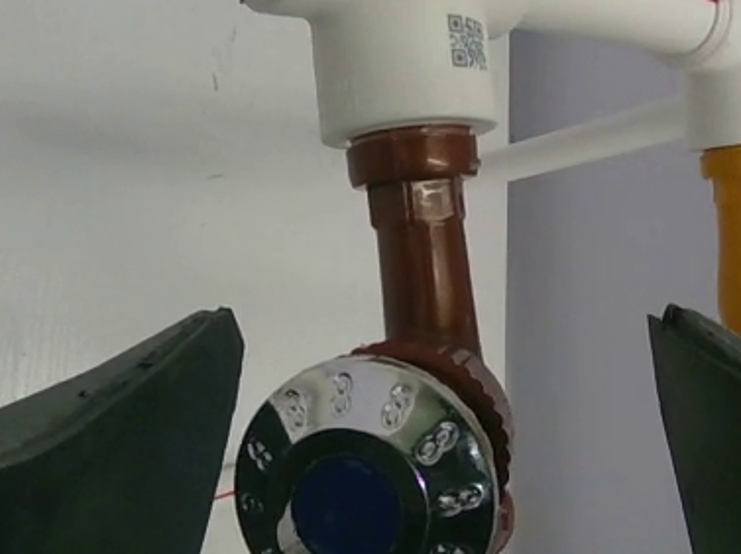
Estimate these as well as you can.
Is the white tee socket located at a straight-line distance greater than 3 cm from the gripper's fingertips? Yes.
In the image, is the white tee socket up or down from the dark reddish-brown faucet? Up.
